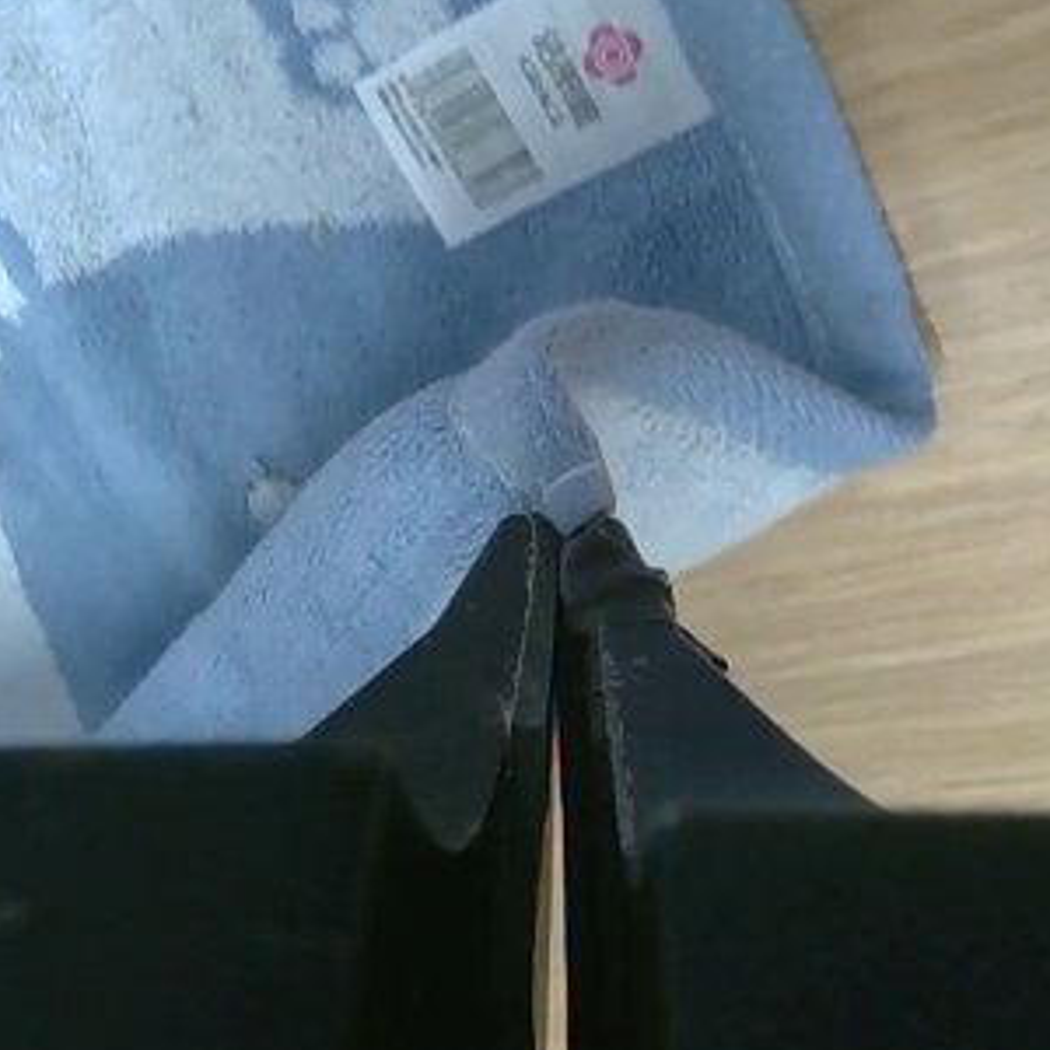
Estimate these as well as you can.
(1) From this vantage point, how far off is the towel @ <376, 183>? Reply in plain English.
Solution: Measured from the camera, the towel @ <376, 183> is 225 millimetres away.
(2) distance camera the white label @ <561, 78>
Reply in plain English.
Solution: The depth of the white label @ <561, 78> is 207 millimetres.
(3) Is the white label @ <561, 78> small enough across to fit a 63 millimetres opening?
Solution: yes
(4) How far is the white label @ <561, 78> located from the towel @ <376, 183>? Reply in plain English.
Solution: Measured point to point, the white label @ <561, 78> and the towel @ <376, 183> are 38 millimetres apart.
